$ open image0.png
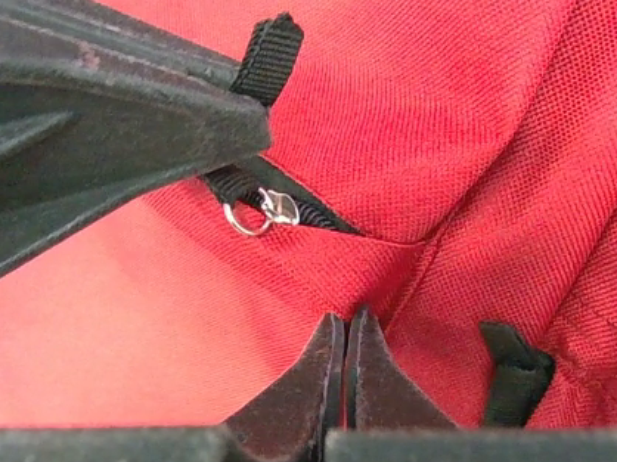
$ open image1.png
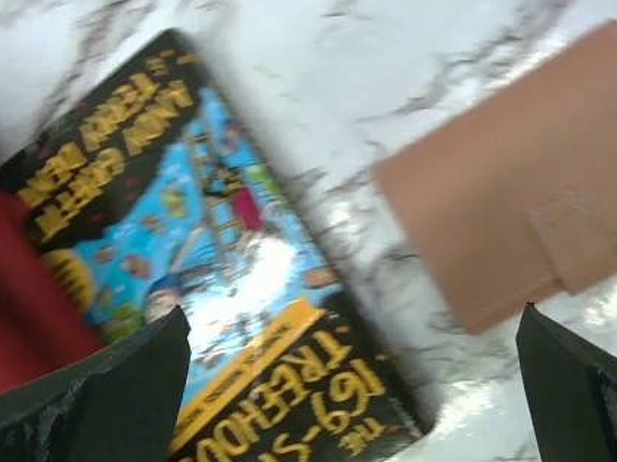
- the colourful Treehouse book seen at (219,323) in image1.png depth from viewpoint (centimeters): 25
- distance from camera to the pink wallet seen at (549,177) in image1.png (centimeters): 20
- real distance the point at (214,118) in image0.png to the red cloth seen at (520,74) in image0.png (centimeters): 6
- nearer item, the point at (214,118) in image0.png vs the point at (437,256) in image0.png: point at (214,118) in image0.png
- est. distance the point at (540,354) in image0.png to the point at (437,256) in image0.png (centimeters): 4
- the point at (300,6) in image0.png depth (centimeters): 16
